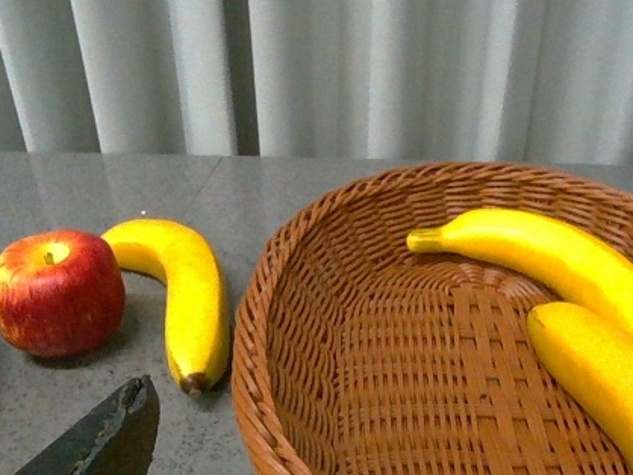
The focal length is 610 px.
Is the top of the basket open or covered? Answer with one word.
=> Open
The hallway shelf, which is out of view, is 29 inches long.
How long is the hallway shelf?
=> The hallway shelf is 29 inches long.
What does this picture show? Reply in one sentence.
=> It shows a woven basket holding two bananas, with another banana and a red apple beside it on a grey speckled surface in front of a pale curtain.
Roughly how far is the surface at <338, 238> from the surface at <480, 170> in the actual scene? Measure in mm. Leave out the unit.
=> 117
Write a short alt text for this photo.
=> A red apple and yellow bananas sit in and around a brown wicker basket on a grey surface.
